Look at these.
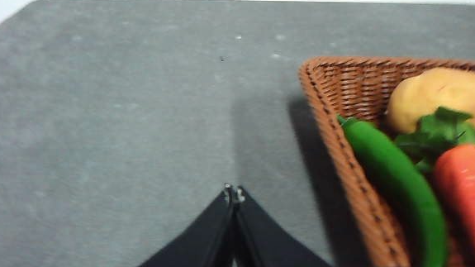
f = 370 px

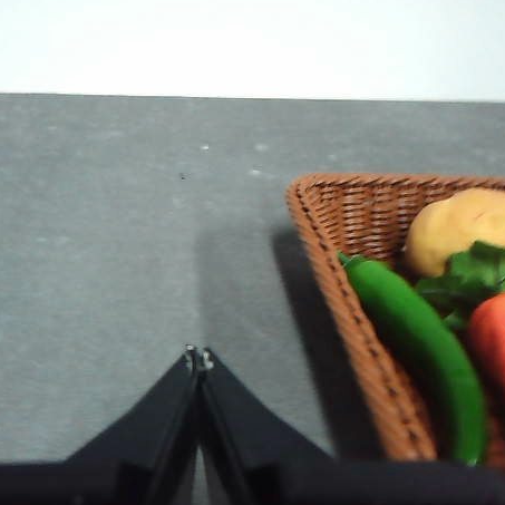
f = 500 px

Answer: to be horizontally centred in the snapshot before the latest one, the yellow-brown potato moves left.
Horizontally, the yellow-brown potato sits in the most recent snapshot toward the right.
